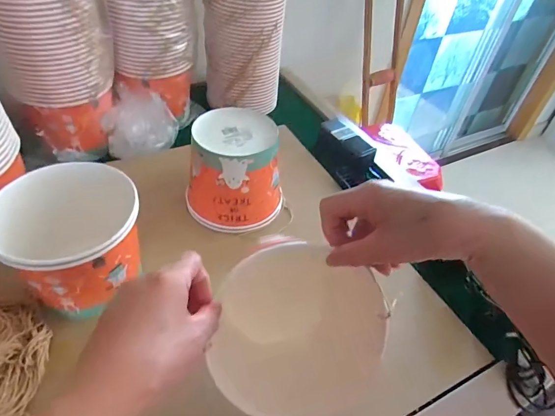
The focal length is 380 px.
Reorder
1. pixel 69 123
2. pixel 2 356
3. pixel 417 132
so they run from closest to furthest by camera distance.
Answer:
1. pixel 2 356
2. pixel 69 123
3. pixel 417 132

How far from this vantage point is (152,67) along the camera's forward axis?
70.0cm

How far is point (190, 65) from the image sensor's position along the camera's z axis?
2.432 feet

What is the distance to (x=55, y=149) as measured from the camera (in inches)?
25.94

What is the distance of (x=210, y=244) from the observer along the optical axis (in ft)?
2.649

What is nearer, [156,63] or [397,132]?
[156,63]

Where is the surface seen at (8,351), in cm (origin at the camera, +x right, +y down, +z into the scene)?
(-29.9, 16.0, 42.4)

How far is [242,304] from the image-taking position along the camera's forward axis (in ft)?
1.604

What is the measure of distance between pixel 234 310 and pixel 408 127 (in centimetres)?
156.9

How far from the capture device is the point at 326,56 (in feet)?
4.305

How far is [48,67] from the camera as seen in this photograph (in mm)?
578

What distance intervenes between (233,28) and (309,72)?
701mm

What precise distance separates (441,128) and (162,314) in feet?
6.600

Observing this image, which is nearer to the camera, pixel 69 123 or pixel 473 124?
pixel 69 123

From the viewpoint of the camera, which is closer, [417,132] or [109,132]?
[109,132]

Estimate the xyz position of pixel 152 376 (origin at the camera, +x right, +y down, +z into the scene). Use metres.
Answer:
(-0.073, 0.098, 0.221)

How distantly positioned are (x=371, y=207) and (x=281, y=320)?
0.239m

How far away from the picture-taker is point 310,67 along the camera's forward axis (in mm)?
1383

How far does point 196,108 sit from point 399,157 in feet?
1.917

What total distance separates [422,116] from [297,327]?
160.6cm

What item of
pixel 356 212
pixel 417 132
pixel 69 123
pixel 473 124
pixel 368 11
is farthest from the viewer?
pixel 473 124

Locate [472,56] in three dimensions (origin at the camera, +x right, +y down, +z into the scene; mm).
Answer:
(920, -716, 1797)

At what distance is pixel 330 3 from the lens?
1.207m
